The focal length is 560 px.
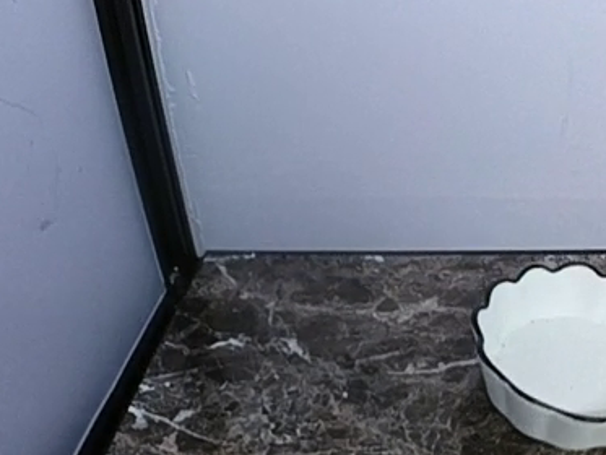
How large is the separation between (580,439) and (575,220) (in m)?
0.251

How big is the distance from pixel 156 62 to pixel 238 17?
8.4 centimetres

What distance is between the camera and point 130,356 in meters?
0.422

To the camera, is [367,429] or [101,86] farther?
[101,86]

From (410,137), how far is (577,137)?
0.145m

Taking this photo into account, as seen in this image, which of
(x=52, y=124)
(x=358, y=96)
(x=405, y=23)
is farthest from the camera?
(x=358, y=96)

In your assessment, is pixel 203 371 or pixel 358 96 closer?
pixel 203 371

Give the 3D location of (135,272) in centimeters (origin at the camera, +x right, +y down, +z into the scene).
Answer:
(-14.4, 3.8, 46.4)

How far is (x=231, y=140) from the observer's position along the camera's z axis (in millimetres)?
483

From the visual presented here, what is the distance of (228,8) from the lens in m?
0.427

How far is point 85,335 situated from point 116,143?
0.533ft

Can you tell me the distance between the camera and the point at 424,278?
439 millimetres

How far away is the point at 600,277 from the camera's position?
0.348 m

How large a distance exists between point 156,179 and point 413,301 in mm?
245

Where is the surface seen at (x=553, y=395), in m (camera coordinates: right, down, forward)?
(0.154, 0.102, 0.308)

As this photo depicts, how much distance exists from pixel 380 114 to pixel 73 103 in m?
0.243

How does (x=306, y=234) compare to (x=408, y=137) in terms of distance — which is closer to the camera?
(x=408, y=137)

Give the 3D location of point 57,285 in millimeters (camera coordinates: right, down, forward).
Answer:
(-167, 39, 354)

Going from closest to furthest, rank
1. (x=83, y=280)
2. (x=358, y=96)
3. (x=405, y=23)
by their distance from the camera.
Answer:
(x=83, y=280)
(x=405, y=23)
(x=358, y=96)

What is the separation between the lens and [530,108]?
426 millimetres

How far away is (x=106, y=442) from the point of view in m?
0.327

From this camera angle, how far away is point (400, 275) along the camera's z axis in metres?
0.446

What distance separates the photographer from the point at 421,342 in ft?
1.241
